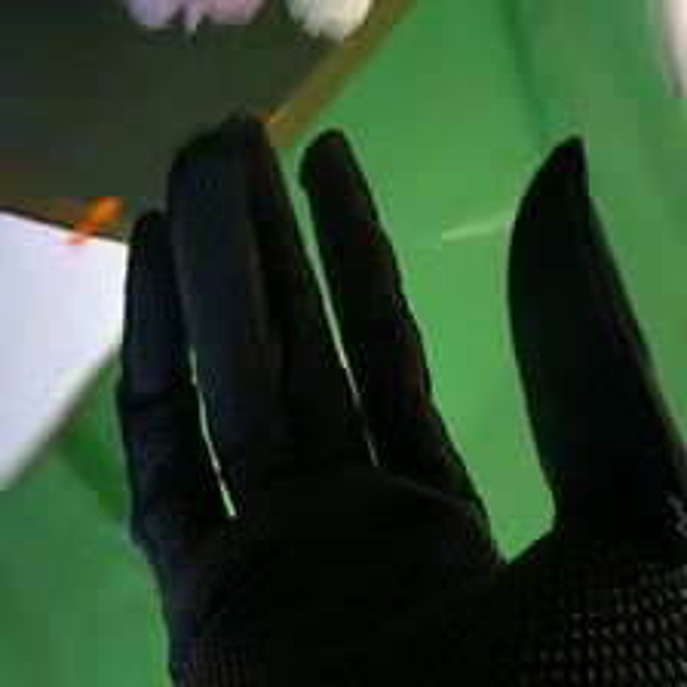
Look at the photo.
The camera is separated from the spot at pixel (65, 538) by 643 mm.
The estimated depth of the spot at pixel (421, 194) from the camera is 662 mm.
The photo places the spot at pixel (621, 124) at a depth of 653 mm.
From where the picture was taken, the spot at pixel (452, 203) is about 666 mm away.
